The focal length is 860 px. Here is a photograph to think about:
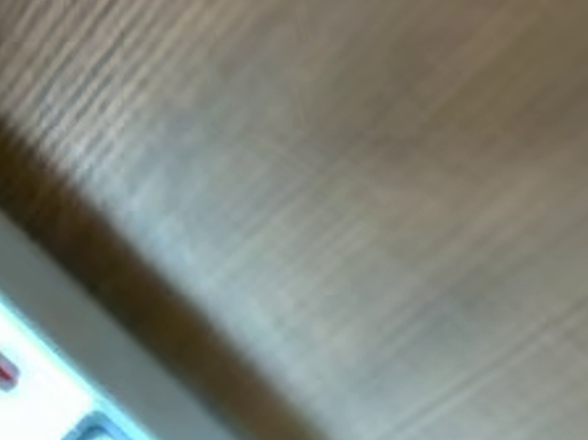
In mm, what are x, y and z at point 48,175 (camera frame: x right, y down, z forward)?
(-42, -7, 152)

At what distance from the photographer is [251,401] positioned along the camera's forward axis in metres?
0.155

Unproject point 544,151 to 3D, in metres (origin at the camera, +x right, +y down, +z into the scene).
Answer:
(0.038, -0.010, 0.127)

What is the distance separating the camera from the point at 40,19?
5.63 inches

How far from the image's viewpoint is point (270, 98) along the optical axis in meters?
0.136

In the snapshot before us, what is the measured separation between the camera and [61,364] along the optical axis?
0.143 metres

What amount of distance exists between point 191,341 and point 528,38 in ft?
0.256

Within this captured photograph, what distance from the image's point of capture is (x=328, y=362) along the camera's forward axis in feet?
0.487

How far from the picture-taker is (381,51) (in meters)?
0.129

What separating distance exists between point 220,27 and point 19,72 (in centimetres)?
3.6

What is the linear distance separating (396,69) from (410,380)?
0.174ft

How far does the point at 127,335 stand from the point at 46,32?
0.053 m

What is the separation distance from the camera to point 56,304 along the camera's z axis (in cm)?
14.9

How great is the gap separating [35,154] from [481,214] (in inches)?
3.00

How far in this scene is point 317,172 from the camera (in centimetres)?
13.8

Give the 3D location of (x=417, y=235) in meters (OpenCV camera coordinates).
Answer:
(0.020, 0.003, 0.137)

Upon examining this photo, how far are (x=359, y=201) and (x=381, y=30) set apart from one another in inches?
1.07

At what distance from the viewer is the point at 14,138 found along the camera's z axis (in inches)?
5.96
